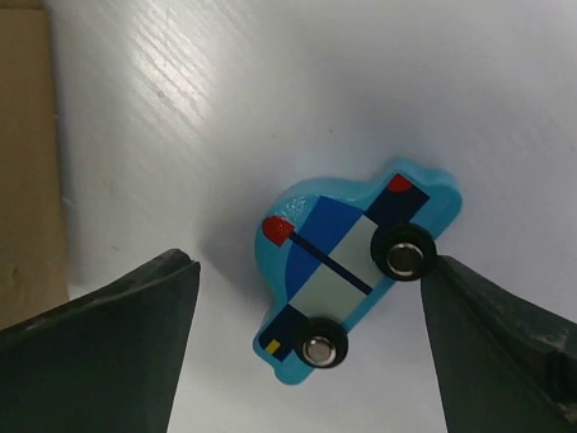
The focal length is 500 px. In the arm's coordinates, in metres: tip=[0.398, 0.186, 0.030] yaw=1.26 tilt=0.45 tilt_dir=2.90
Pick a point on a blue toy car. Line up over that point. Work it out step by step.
Blue toy car: pixel (352, 264)
Where the gripper would land: (307, 259)
Offset right in the picture: about 0.013 m
Offset up in the picture: about 0.005 m
Picture right, in the arm's axes = (cos(yaw), sin(yaw)) = (cos(1.26), sin(1.26)) = (0.306, 0.952)
Picture up, in the arm's axes = (-sin(yaw), cos(yaw)) = (-0.952, 0.306)
Move = offset right * picture right + offset up * picture up = 0.013 * (0.306, 0.952) + 0.005 * (-0.952, 0.306) = (-0.001, 0.014) m
Goal = tip + move = (0.398, 0.186) + (-0.001, 0.014) = (0.397, 0.200) m
Length of the move = sqrt((-0.001)^2 + 0.014^2) = 0.014 m
Lined up to begin with (within 0.02 m)? 0.014 < 0.02, so yes
